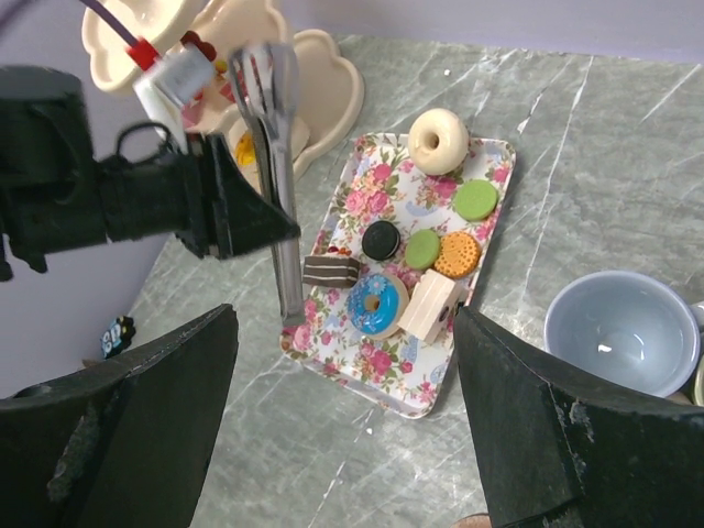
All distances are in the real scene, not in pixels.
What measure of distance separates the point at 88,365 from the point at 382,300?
62.8 centimetres

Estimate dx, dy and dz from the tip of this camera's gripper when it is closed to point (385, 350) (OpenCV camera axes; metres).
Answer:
(0.032, 0.076, 0.311)

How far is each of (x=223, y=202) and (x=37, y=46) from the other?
0.48 meters

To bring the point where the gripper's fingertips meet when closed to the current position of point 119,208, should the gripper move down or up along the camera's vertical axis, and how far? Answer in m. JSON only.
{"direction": "up", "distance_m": 0.056}

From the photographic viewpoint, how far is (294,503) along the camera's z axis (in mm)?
470

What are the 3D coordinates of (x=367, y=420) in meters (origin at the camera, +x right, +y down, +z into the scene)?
(0.008, 0.167, 0.452)

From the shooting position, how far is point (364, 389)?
0.45 meters

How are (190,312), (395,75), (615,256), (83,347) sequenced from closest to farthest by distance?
(615,256) < (395,75) < (190,312) < (83,347)

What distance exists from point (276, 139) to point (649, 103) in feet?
1.12

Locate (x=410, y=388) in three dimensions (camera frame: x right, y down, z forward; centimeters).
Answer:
(5.1, 12.8, 43.4)

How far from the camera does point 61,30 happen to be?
58.7 cm

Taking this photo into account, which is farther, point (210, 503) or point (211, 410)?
point (210, 503)

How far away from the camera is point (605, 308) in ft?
1.01

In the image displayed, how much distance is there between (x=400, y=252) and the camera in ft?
1.59

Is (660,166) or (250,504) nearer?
(660,166)

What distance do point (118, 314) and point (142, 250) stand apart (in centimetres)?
13.0

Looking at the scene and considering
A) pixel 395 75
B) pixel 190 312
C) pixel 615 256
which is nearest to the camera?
pixel 615 256

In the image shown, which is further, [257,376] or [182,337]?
[257,376]

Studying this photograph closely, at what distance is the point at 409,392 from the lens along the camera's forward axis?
0.43 meters

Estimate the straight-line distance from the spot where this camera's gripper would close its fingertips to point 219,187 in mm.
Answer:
222

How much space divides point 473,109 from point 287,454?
0.45 meters

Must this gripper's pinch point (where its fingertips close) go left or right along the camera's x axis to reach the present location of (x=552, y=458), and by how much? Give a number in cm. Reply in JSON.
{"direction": "right", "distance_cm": 3.7}

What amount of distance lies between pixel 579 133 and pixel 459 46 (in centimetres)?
20.3

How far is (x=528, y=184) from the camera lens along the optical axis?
17.08 inches

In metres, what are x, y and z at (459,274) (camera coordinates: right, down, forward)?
(0.098, 0.013, 0.429)

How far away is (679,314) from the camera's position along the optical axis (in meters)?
0.26

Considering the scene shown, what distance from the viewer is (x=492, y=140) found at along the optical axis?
0.45 meters
